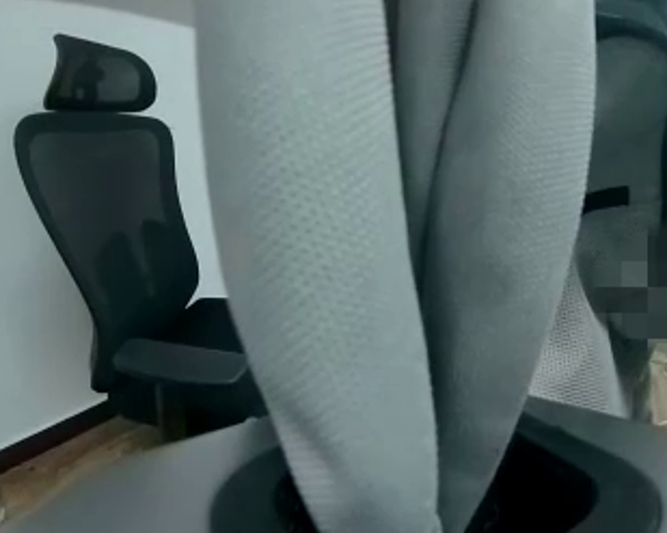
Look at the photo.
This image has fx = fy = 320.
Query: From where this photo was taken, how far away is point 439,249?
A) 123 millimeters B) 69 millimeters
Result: B
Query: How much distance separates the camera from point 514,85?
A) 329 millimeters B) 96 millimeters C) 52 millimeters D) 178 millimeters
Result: C
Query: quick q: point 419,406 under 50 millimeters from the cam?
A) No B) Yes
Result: A
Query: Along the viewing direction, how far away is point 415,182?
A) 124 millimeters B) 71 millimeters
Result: B
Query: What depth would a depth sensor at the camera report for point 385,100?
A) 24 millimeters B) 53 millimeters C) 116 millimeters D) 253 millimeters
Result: B
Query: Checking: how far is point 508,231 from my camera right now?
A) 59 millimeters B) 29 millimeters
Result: A
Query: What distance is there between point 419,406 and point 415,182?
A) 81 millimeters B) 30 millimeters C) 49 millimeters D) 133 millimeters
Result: C
